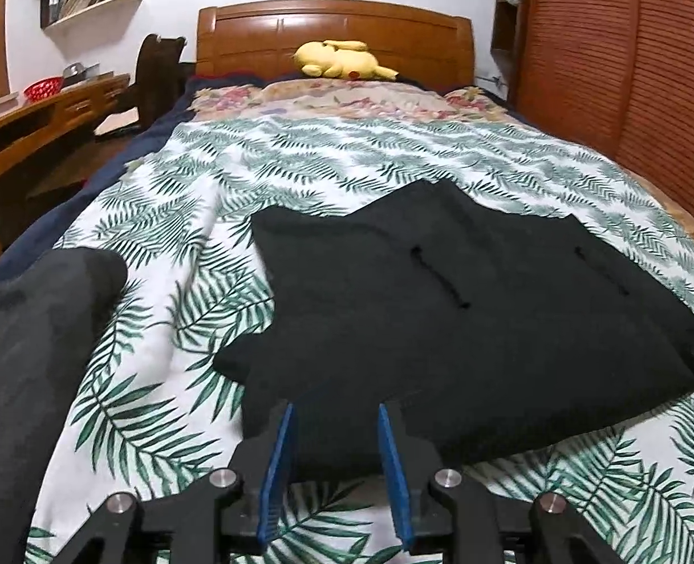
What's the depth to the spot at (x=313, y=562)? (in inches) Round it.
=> around 5 in
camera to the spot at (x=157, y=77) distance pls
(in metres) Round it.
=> around 0.97 m
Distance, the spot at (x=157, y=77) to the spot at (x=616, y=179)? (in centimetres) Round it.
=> around 144 cm
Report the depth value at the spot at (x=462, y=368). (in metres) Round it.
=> around 0.18 m
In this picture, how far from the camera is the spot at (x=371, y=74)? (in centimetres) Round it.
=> around 145 cm
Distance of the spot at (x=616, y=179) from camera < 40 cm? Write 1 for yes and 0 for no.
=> 0
